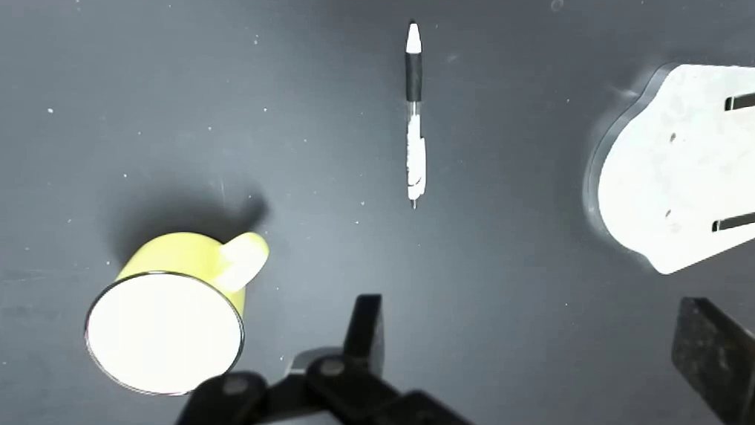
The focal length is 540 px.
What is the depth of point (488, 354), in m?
0.53
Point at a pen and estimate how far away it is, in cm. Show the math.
Position in the image: (413, 47)
Opposite edges: (414, 22), (416, 203)
Apparent span = √((416 − 414)² + (203 − 22)²) = 181 px
True span ≈ 13.7 cm
Distance = focal length × true span / apparent span = 540 × 13.7 / 181 = 40.9 cm
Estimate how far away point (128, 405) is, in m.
0.47
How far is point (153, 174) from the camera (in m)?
0.40
